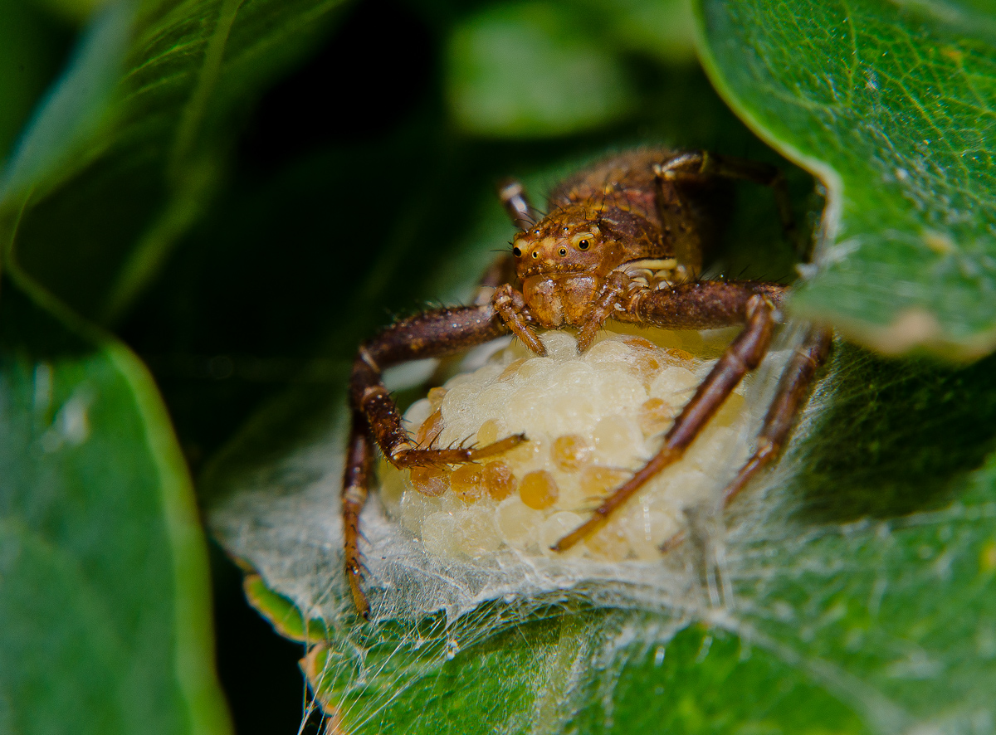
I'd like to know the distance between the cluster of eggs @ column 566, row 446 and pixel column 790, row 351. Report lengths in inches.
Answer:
0.2 inches.
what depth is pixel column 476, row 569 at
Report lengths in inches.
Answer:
0.8 inches.
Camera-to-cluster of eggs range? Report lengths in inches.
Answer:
0.8 inches.
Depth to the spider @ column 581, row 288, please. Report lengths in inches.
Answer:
0.9 inches.
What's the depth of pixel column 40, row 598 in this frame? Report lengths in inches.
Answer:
0.8 inches.
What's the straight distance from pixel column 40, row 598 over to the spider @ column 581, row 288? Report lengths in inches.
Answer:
0.5 inches.
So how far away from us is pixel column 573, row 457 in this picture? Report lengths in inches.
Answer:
0.8 inches.
